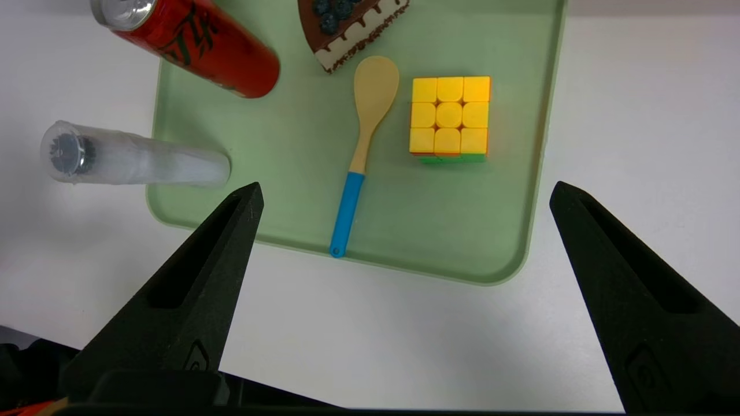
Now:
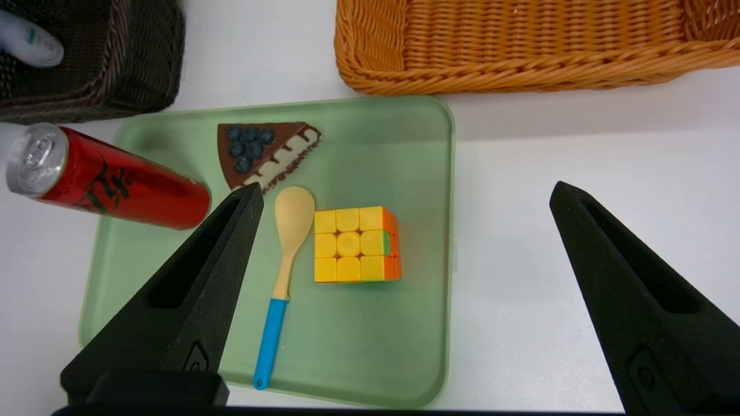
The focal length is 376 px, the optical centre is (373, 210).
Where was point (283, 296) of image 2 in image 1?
[361, 170]
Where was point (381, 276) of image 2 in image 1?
[483, 150]
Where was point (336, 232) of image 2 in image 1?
[436, 102]
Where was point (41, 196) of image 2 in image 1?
[129, 33]
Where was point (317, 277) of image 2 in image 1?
[412, 147]
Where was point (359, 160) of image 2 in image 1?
[451, 30]
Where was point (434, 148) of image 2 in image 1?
[539, 21]
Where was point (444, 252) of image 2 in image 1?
[537, 136]
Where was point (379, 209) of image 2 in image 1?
[486, 79]
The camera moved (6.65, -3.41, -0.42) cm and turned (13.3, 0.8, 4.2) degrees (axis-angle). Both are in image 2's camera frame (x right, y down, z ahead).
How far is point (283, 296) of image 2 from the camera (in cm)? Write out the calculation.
In image 1: (361, 170)
Lens distortion: small
Without the rotation = (361, 170) rotated by (-13.3, -0.8, -4.2) degrees = (356, 259)
Parallax in x = 356 - 283 = 73 px
Pixels from centre = 356 - 373 = -17 px
Depth = (focal length * move right - pixels from centre * move ahead) / parallax = (376 * 6.65 - (-17) * (-0.42)) / 73 = (2500.4 - 7.14) / 73 = 2493.26 / 73 = 34.2 cm
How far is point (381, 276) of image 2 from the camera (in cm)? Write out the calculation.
In image 1: (483, 150)
Lens distortion: small
Without the rotation = (483, 150) rotated by (-13.3, -0.8, -4.2) degrees = (475, 230)
Parallax in x = 475 - 381 = 94 px
Pixels from centre = 475 - 373 = 102 px
Depth = (focal length * move right - pixels from centre * move ahead) / parallax = (376 * 6.65 - 102 * (-0.42)) / 94 = (2500.4 - (-42.84)) / 94 = 2543.24 / 94 = 27.1 cm
